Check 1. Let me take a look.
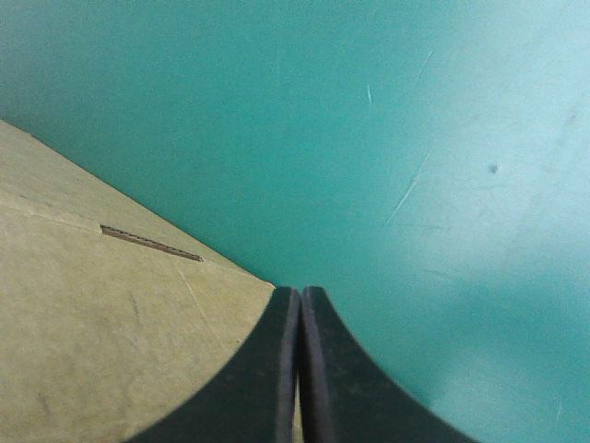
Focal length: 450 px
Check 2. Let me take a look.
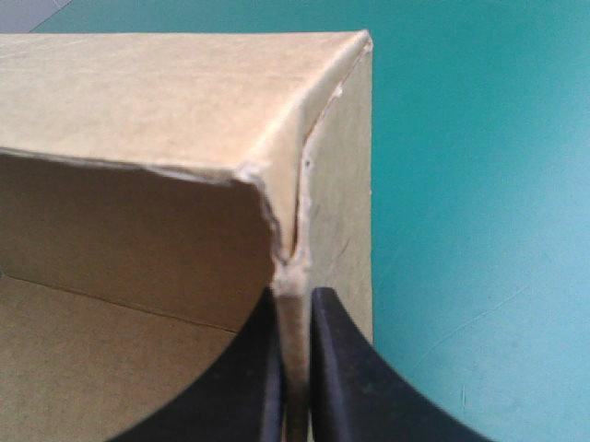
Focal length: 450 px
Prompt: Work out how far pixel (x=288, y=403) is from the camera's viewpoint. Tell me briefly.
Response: Around 9.2 centimetres.

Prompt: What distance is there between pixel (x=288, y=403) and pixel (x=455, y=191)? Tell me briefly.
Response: Estimated: 24.0 centimetres.

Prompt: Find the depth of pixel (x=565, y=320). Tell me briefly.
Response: It's roughly 23.6 centimetres from the lens.

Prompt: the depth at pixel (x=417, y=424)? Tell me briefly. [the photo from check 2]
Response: Depth: 6.3 centimetres.

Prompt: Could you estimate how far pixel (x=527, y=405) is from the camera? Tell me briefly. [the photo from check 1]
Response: Close to 19.1 centimetres.

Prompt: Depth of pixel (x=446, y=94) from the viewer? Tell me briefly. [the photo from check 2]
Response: Roughly 35.6 centimetres from the viewpoint.

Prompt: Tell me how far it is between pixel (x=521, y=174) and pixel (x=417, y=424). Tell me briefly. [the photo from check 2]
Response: I get 26.8 centimetres.

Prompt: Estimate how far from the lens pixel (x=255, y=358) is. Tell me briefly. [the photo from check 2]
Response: It's roughly 8.3 centimetres from the lens.

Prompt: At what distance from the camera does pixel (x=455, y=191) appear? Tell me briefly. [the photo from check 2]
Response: Roughly 30.2 centimetres.

